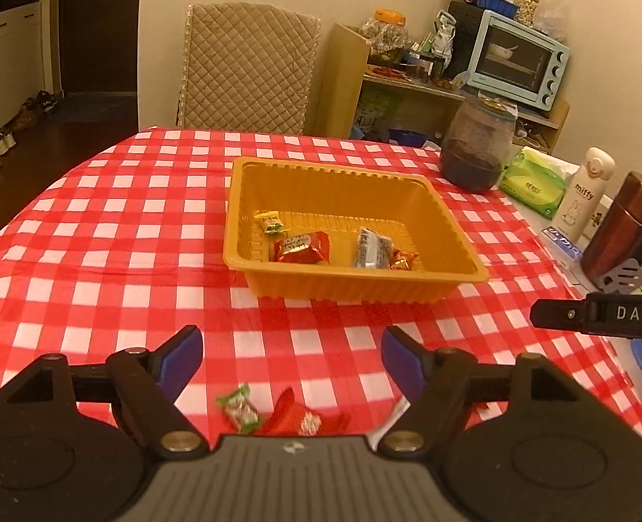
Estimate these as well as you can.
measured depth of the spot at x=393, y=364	127 millimetres
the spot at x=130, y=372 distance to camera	84 millimetres
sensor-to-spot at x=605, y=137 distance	1033 millimetres
